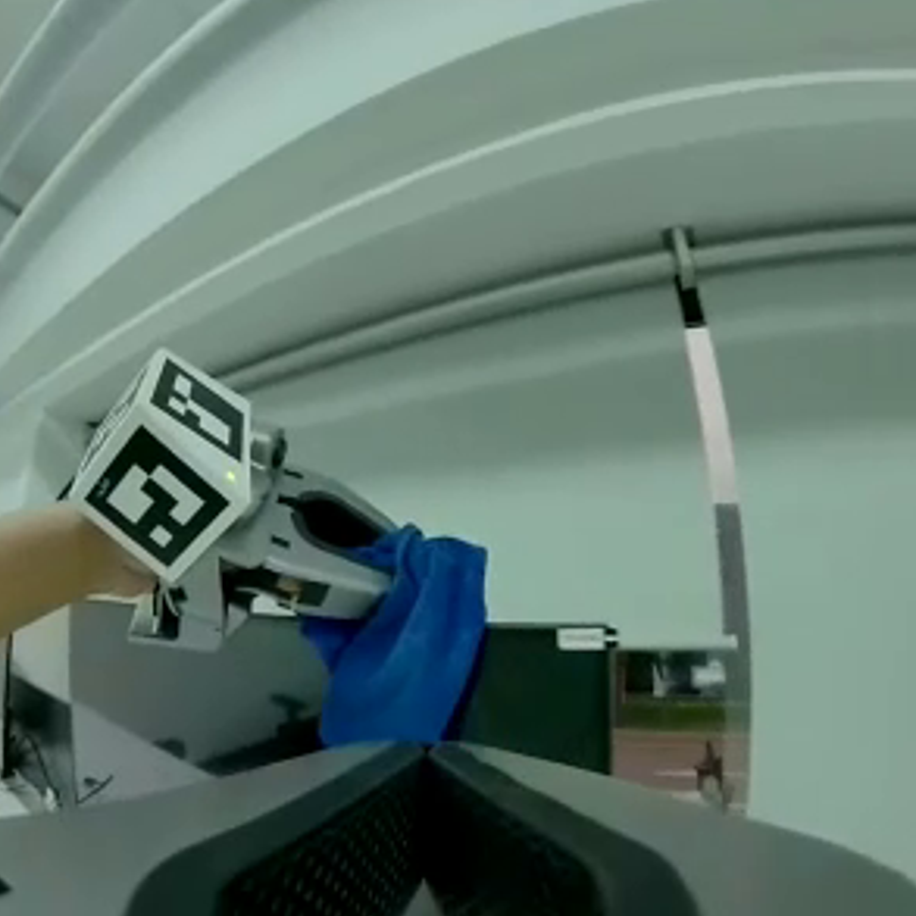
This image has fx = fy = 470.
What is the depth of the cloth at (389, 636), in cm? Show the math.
Actual size ≈ 10.8 cm
Edge pixels: (304, 636), (486, 636)
Size in the image = 486 − 304 = 182 px
Distance from the camera = focal length × actual size / size in the image = 470 × 10.8 / 182 = 27.9 cm
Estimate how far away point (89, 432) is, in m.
1.505
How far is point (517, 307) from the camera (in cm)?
80.0
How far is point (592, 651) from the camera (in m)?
0.231
